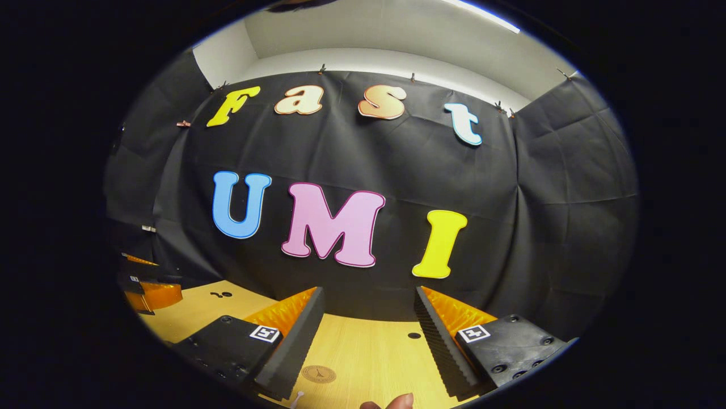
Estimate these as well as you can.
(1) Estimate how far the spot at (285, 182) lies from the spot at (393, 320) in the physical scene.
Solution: 809 millimeters
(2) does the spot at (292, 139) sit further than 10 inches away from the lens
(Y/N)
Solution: Y
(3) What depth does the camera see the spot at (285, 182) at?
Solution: 651 millimeters
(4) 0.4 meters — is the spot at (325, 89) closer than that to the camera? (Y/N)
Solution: N
